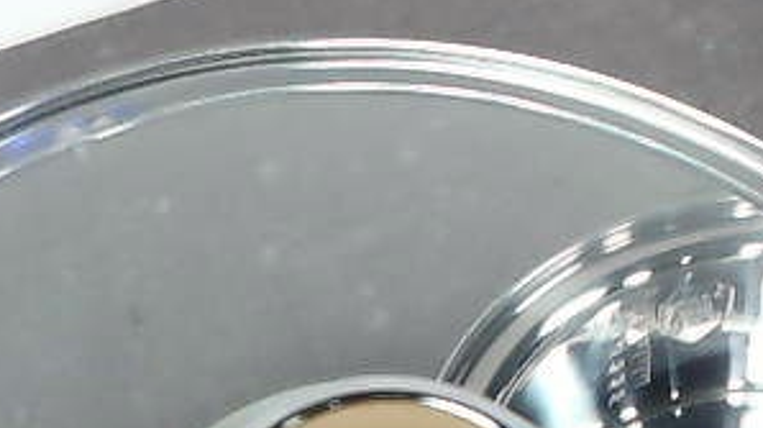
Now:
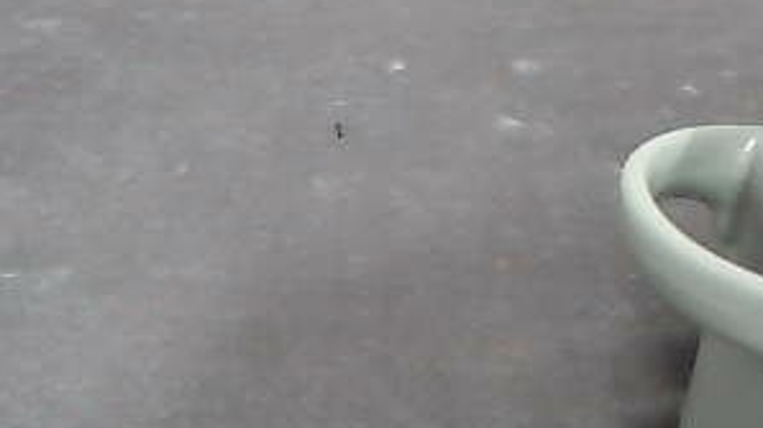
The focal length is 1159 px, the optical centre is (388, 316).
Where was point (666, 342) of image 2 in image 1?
out of view
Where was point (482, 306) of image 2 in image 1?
out of view
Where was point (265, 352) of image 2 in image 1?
out of view
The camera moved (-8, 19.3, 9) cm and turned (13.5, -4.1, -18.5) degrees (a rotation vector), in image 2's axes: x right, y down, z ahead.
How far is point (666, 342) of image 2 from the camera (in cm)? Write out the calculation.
In image 1: out of view, so can't triangulate
Depth: about 38.1 cm
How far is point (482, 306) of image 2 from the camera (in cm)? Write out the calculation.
In image 1: out of view, so can't triangulate
Depth: about 39.7 cm
